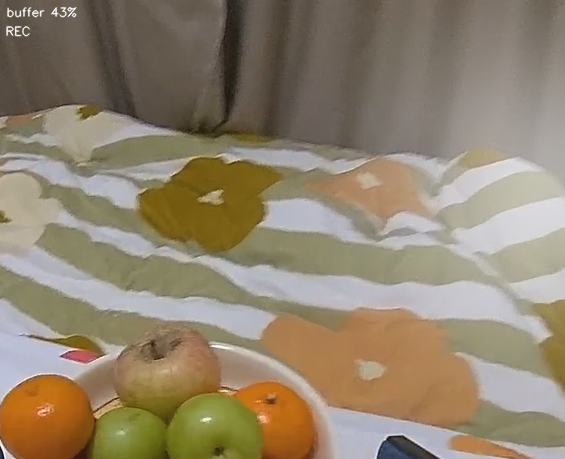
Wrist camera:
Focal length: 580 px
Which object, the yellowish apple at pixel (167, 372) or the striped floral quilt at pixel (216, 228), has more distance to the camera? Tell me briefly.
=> I think the striped floral quilt.
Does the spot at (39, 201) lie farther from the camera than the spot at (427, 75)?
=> Nope.
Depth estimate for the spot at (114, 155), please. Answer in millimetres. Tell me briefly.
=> Depth: 1249 mm.
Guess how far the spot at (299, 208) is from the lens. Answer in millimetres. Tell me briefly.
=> 963 mm, roughly.
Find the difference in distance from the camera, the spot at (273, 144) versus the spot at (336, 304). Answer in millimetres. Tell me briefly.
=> Something like 513 mm.
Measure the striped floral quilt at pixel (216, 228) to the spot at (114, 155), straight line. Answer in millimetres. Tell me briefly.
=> Close to 407 mm.
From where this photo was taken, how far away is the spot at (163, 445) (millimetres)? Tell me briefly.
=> 326 mm from the camera.
